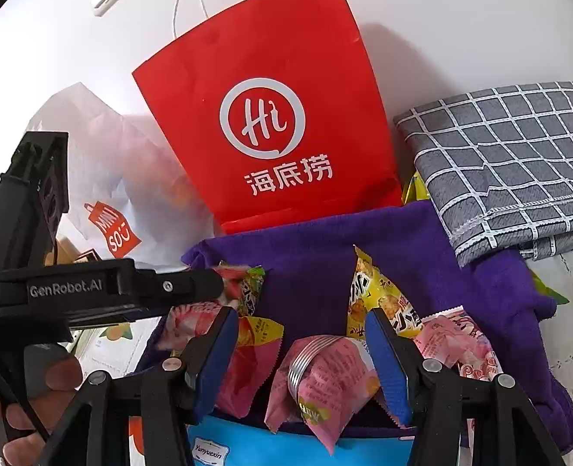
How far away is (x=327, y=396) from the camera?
0.112 m

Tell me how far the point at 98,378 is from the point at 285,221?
266mm

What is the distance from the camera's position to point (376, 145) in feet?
0.776

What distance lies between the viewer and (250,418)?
135 mm

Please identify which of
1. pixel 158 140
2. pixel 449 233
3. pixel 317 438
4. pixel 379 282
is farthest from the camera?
pixel 158 140

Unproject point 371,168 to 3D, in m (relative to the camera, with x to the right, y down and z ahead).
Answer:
(0.083, -0.064, 0.251)

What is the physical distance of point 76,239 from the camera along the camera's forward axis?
669 mm

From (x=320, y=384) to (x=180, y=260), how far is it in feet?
0.985

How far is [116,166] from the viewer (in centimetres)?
27.5

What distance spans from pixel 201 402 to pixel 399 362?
6.4 centimetres

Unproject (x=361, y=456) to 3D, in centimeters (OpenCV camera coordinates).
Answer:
(3.3, 10.1, 8.6)

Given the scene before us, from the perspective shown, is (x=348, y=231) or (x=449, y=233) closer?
(x=449, y=233)

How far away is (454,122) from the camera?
0.855ft

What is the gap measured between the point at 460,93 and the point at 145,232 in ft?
1.554

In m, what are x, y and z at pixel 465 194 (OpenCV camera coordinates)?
(0.153, -0.035, 0.191)

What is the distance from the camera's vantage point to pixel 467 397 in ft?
0.184

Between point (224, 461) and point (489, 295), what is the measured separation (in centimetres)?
21.2

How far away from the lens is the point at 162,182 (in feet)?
1.054

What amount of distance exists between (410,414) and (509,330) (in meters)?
0.136

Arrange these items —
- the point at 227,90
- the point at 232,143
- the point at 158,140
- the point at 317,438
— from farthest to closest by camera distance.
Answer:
1. the point at 158,140
2. the point at 232,143
3. the point at 227,90
4. the point at 317,438

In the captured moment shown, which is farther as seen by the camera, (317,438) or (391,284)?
(391,284)

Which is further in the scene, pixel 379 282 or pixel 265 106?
pixel 265 106

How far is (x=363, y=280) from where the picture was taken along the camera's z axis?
0.169 m
